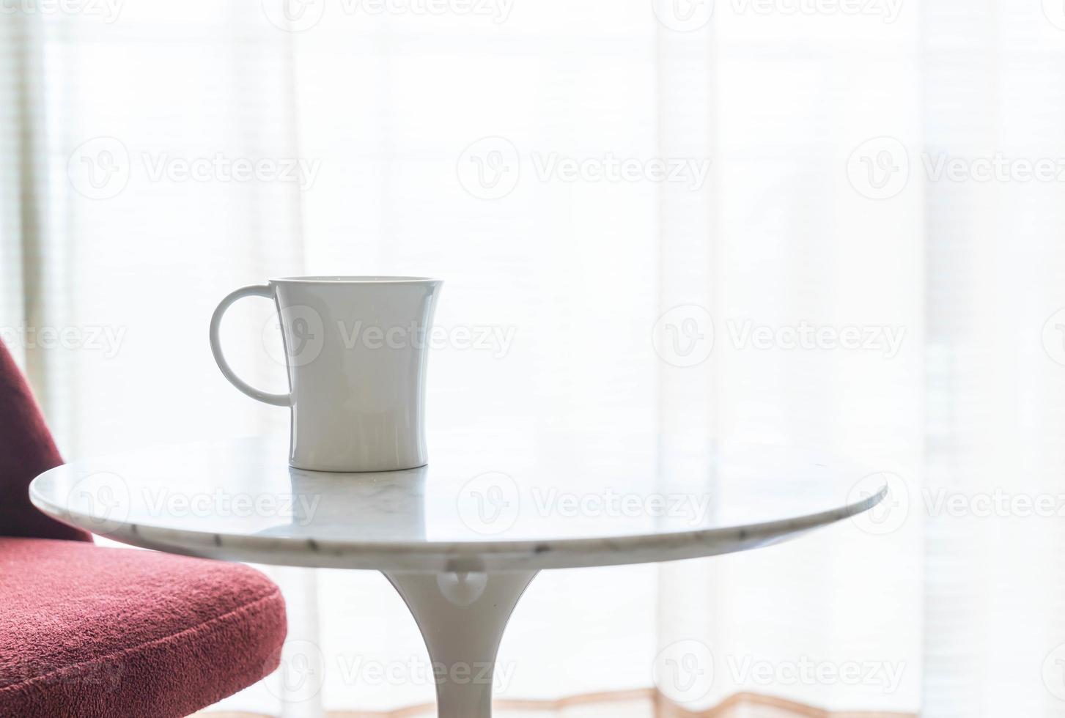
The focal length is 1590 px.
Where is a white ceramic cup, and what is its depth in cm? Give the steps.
Location: (349, 366)
Edge pixels: (319, 277), (381, 469)
Span in pixels = sqrt((381 - 319)^2 + (469 - 277)^2) = 202 px
Actual span ≈ 10.9 cm
Depth = focal length * actual span / span in pixels = 1590 * 10.9 / 202 = 85.8 cm
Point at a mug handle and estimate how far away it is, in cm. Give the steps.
Location: (223, 359)
Edge pixels: (230, 292), (253, 398)
Span in pixels = sqrt((253 - 230)^2 + (398 - 292)^2) = 108 px
Actual span ≈ 6.2 cm
Depth = focal length * actual span / span in pixels = 1590 * 6.2 / 108 = 91.3 cm
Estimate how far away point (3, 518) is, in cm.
119.8
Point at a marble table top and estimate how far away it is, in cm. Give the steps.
Location: (465, 502)
Edge pixels: (37, 502), (886, 489)
Span in pixels = sqrt((886 - 37)^2 + (502 - 489)^2) = 849 px
Actual span ≈ 42.2 cm
Depth = focal length * actual span / span in pixels = 1590 * 42.2 / 849 = 79.0 cm
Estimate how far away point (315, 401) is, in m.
0.861
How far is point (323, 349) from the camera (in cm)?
85.8
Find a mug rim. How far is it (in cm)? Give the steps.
Location: (354, 279)
Edge pixels: (270, 279), (439, 279)
Span in pixels = 439 - 270 = 169 px
Actual span ≈ 9.8 cm
Depth = focal length * actual span / span in pixels = 1590 * 9.8 / 169 = 92.2 cm
